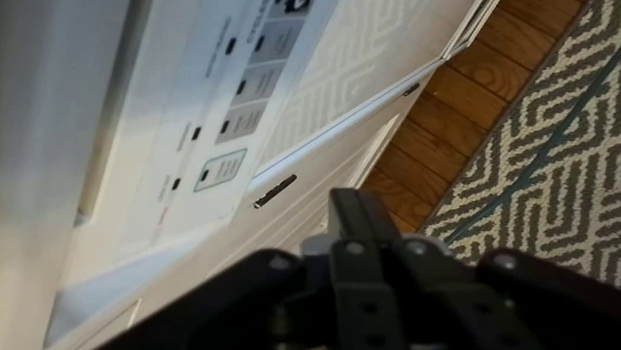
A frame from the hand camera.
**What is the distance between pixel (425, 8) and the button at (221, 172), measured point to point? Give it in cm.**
25.8 centimeters

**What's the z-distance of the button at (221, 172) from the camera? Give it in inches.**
9.1 inches

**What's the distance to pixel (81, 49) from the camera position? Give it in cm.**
11.0 centimeters

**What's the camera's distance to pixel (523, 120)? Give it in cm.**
85.7 centimeters

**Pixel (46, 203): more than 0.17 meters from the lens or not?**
no

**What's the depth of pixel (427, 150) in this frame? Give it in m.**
0.934 meters

